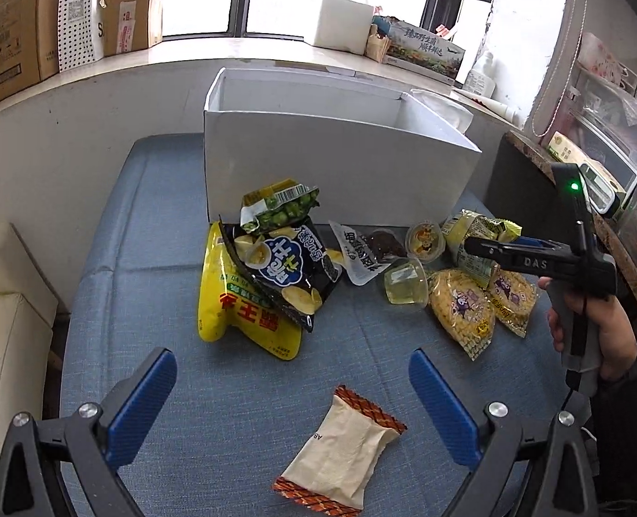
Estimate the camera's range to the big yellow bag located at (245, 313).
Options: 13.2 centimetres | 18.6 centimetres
18.6 centimetres

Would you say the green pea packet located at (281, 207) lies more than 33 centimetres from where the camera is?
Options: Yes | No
No

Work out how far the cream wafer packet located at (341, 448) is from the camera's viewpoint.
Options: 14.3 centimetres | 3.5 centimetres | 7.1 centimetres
14.3 centimetres

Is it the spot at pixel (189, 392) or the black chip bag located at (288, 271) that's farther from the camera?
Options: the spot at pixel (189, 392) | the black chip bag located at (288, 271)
the black chip bag located at (288, 271)

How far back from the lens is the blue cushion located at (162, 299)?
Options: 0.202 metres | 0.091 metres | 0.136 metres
0.202 metres

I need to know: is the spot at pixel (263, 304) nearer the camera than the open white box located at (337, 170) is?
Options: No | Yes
Yes

